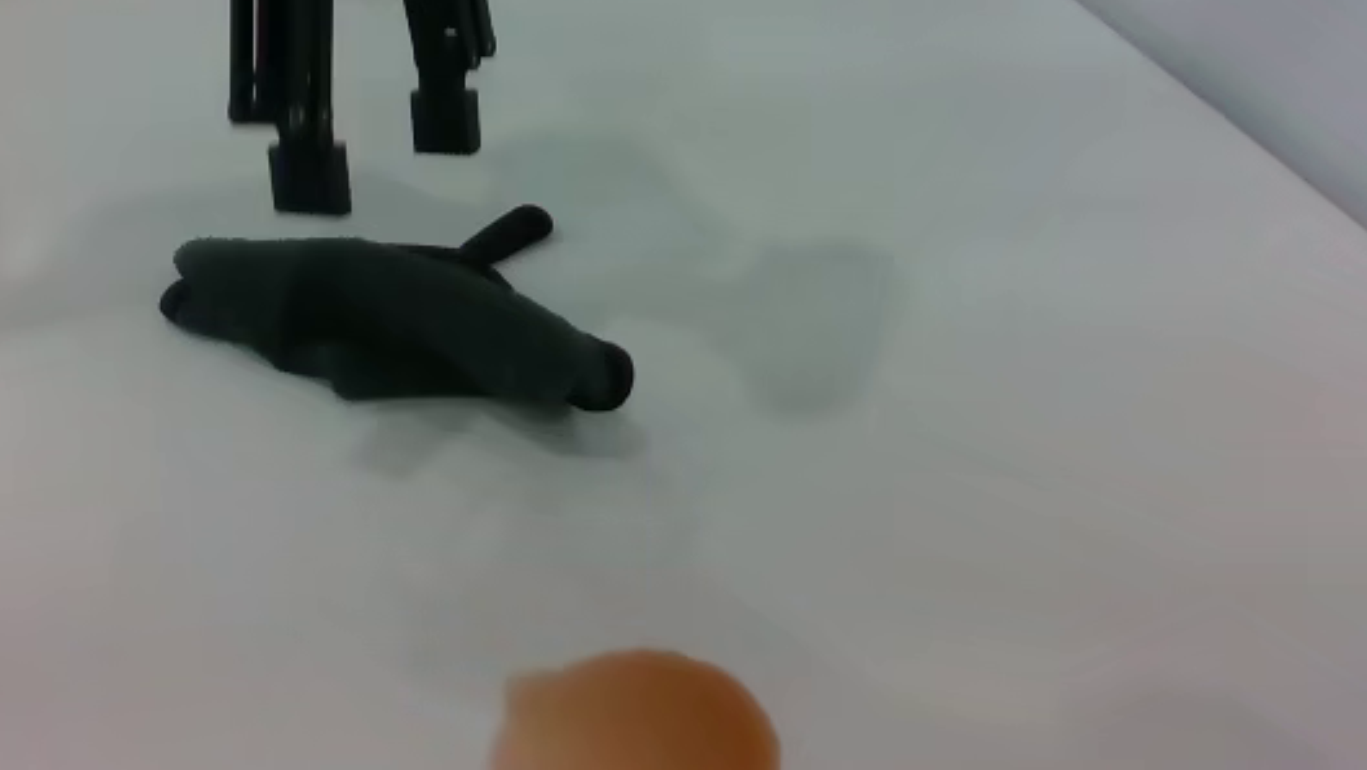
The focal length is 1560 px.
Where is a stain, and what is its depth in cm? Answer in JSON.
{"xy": [642, 745], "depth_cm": 35.6}
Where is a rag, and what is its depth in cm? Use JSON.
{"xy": [394, 326], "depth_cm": 44.1}
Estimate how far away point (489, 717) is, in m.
0.36
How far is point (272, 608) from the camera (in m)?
0.38
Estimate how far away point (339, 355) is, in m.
0.45
